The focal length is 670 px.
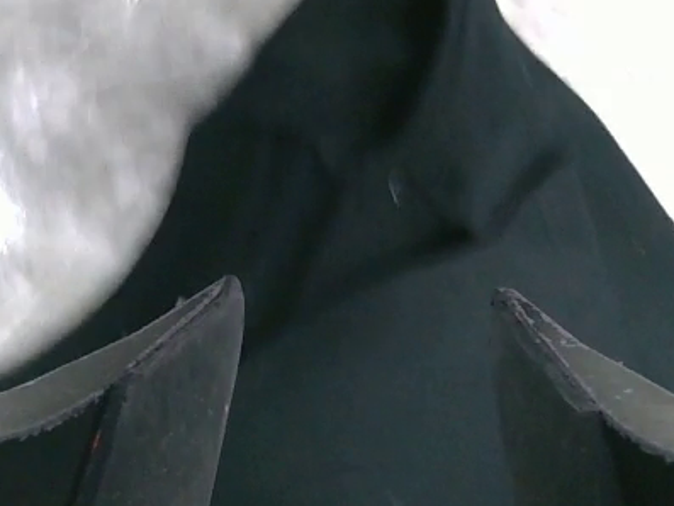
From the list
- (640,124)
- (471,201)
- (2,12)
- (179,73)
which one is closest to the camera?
(2,12)

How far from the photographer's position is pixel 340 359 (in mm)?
259

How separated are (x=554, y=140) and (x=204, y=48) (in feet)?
0.444

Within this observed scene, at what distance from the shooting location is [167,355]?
104mm

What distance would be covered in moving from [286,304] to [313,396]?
0.144ft

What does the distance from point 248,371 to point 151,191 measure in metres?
0.075

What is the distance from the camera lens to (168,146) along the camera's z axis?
0.210 metres

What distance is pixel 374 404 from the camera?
0.903 feet

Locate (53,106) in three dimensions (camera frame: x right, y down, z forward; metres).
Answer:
(-0.081, -0.042, 0.195)

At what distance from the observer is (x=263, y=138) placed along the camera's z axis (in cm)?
21.3

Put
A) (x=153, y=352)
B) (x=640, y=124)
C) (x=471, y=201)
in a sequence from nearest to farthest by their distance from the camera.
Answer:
(x=153, y=352)
(x=471, y=201)
(x=640, y=124)

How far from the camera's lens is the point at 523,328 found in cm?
11.5

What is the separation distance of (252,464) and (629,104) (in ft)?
0.699

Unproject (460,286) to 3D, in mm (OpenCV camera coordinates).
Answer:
(50, 13, 265)

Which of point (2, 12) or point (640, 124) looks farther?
point (640, 124)

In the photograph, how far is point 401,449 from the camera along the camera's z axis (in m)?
0.291

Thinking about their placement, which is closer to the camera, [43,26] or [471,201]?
[43,26]

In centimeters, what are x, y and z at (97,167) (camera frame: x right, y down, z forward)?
(-7.2, -2.6, 20.6)

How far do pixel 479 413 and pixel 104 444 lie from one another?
240 mm

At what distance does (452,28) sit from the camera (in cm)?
21.5

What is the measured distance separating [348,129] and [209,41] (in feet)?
0.169

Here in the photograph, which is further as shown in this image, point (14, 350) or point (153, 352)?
point (14, 350)

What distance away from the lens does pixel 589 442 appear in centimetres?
7.5
